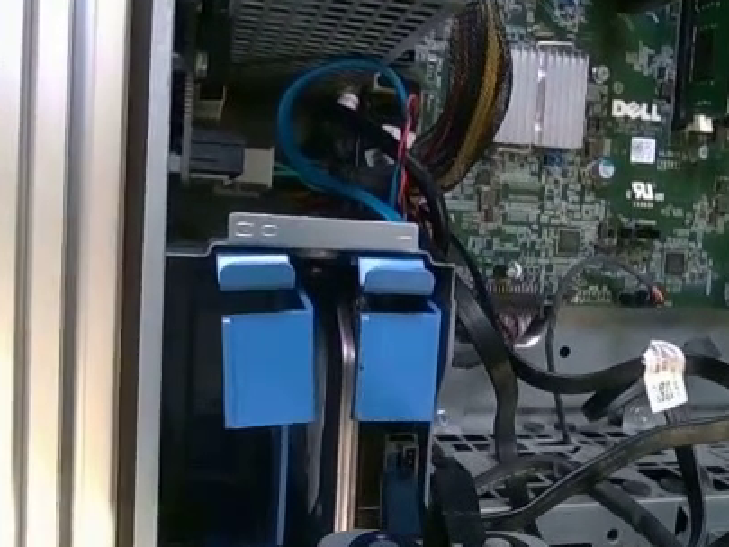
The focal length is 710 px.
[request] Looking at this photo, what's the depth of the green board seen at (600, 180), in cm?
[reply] about 32.7 centimeters
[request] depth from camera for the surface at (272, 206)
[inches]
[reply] about 8.8 inches
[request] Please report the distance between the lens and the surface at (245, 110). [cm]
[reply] about 23.4 centimeters
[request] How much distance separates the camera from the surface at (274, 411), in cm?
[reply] about 16.3 centimeters
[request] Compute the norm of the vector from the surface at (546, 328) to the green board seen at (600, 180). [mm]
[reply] about 73 millimeters
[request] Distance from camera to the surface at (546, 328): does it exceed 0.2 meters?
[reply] yes
